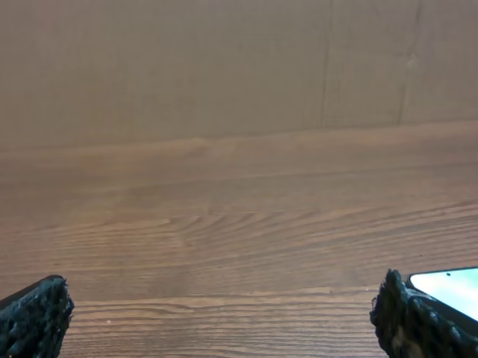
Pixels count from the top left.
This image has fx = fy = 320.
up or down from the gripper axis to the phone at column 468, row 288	down
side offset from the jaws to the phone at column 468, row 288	20 cm right
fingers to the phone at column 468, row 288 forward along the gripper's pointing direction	13 cm
